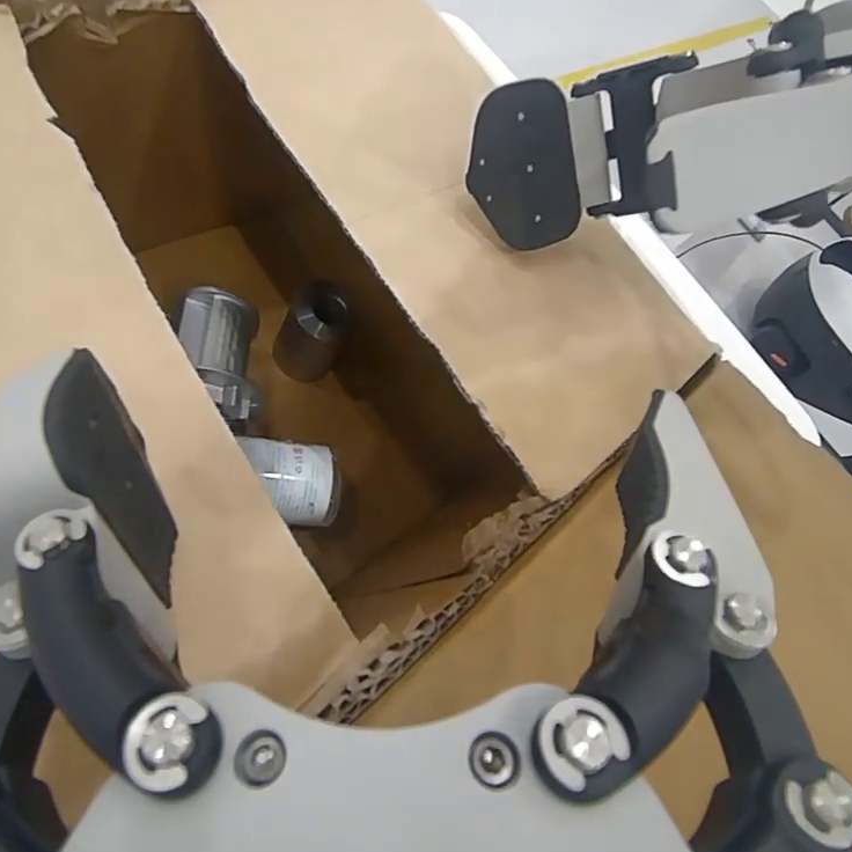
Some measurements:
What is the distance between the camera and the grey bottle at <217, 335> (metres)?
about 0.272 metres

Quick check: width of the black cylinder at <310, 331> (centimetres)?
about 3.3 centimetres

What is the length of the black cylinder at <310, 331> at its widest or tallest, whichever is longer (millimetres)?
about 59 millimetres

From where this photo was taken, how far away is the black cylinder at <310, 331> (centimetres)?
about 28.6 centimetres

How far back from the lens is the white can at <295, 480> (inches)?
about 9.9 inches

